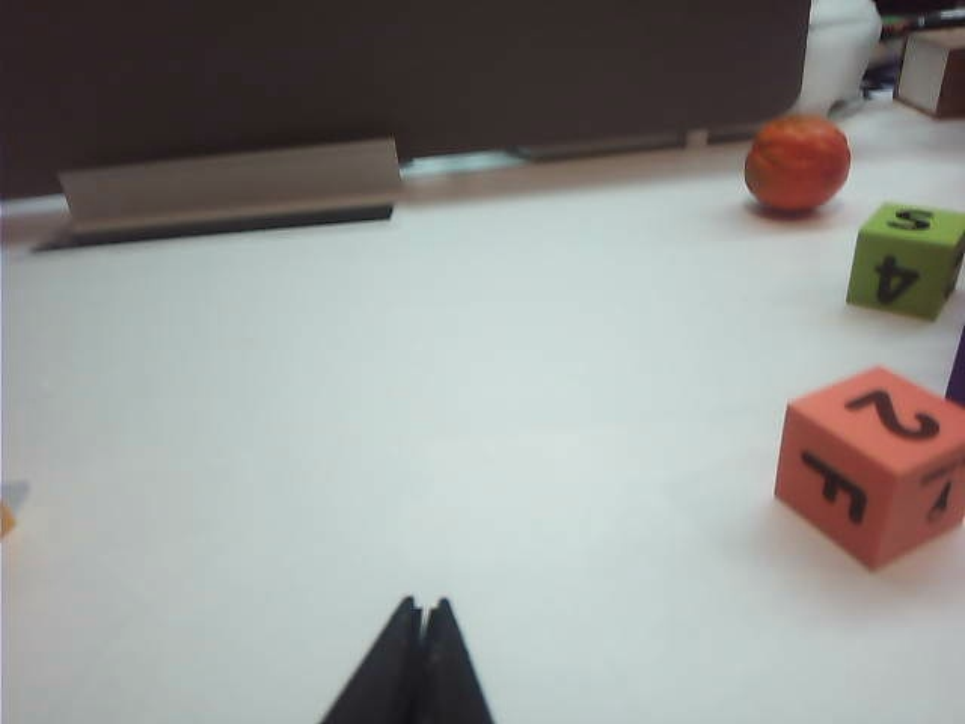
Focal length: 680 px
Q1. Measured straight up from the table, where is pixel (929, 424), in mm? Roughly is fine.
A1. 51 millimeters

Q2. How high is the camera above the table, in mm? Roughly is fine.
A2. 222 millimeters

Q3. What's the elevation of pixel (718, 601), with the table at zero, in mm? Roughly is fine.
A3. 0 millimeters

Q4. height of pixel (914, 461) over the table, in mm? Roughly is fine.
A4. 51 millimeters

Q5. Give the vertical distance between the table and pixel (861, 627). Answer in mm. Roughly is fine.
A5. 0 millimeters

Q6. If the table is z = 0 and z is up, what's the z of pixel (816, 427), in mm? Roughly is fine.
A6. 48 millimeters

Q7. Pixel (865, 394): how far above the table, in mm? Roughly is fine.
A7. 51 millimeters

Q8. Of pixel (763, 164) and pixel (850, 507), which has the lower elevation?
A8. pixel (850, 507)

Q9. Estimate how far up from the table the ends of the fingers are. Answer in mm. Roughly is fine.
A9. 141 millimeters

